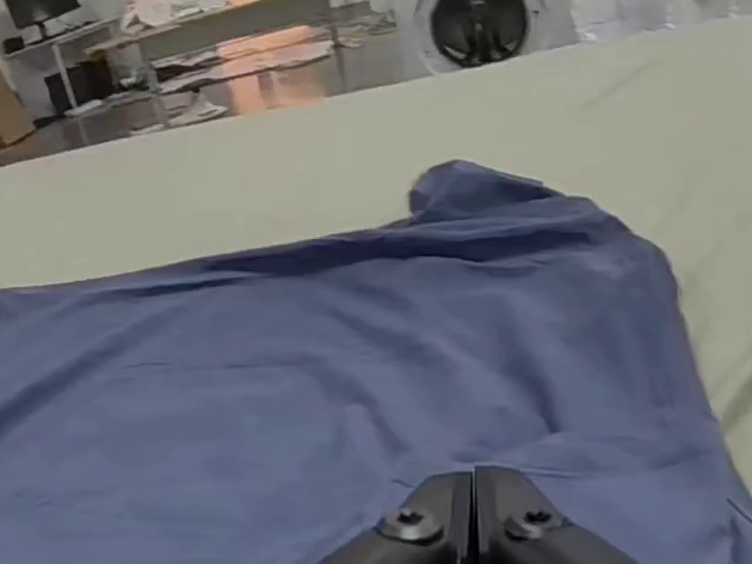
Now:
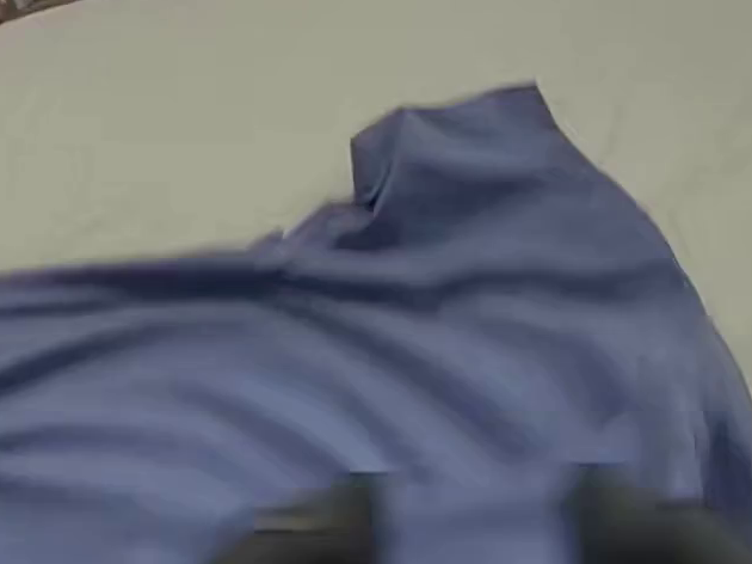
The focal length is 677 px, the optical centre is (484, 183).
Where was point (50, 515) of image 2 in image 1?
[138, 549]
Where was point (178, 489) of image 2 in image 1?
[251, 517]
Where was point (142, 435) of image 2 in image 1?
[212, 485]
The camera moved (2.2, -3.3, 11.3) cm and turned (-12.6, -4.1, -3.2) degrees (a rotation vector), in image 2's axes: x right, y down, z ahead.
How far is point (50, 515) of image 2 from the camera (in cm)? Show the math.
Same point in image 1: (138, 549)
Lens distortion: too large to triangulate
Depth by eye ~ 24.6 cm
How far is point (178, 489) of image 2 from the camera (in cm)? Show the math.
Same point in image 1: (251, 517)
Lens distortion: too large to triangulate
Depth by eye ~ 25.8 cm
